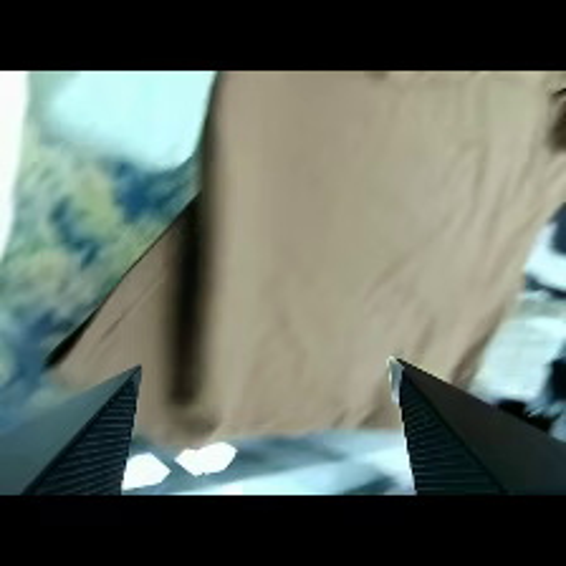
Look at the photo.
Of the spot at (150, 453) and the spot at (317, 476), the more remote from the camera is the spot at (317, 476).
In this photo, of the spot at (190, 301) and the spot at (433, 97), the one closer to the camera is the spot at (190, 301).
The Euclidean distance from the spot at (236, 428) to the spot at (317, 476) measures 0.16 meters.
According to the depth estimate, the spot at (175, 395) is 0.32 meters from the camera.
